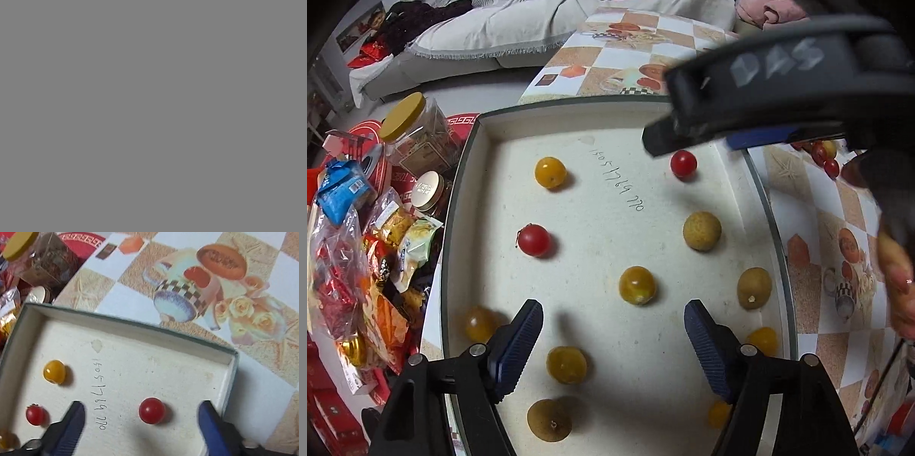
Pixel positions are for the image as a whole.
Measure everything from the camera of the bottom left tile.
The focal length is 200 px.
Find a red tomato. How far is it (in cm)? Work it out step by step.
Position in the image: (152, 410)
Opposite edges: (139, 406), (165, 415)
Size in the image = √((165 - 139)² + (415 - 406)²) = 28 px
Real size ≈ 2.0 cm
Depth = focal length · real size / size in the image = 200 · 2.0 / 28 = 14.3 cm
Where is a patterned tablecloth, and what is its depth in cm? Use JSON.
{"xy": [276, 314], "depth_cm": 14.5}
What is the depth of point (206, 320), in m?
0.163
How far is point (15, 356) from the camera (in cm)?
18.9
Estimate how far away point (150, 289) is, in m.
0.185
